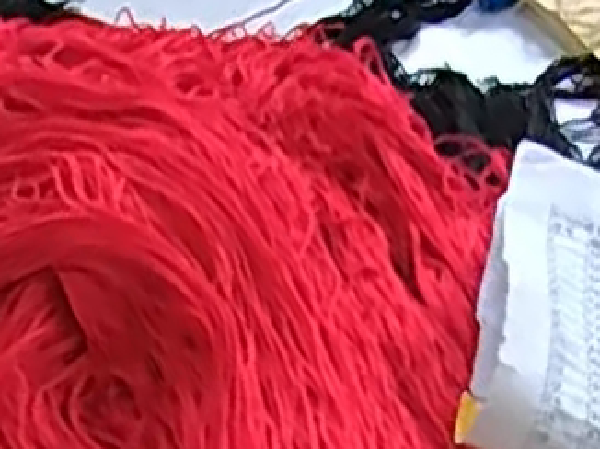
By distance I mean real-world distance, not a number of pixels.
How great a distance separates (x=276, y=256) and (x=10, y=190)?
4.06 inches

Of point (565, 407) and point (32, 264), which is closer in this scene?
point (565, 407)

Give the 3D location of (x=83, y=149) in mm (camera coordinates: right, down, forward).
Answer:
(-80, -28, 466)

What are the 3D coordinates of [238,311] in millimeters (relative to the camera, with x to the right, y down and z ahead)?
(-22, 31, 442)

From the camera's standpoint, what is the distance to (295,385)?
424 millimetres

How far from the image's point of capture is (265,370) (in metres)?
0.428

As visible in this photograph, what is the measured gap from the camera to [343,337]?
0.453 metres

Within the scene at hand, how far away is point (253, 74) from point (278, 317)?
0.651 ft

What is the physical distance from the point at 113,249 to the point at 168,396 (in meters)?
0.053

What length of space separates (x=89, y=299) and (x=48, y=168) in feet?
0.200

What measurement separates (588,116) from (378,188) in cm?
13.0

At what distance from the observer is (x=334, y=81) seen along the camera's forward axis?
1.838 feet

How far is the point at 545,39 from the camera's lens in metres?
0.660

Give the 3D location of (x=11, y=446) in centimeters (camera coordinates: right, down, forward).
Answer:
(-9.4, 7.2, 41.6)

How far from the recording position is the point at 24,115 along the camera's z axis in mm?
496

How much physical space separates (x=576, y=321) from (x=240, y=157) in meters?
0.144

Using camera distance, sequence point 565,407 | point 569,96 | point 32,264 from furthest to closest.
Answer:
point 569,96
point 32,264
point 565,407

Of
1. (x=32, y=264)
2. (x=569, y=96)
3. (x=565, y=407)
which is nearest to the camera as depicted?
(x=565, y=407)

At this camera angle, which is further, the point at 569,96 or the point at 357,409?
the point at 569,96

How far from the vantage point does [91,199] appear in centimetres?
44.3

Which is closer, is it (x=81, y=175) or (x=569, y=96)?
(x=81, y=175)

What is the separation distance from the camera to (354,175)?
53.7 centimetres

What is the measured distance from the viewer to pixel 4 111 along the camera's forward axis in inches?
19.65
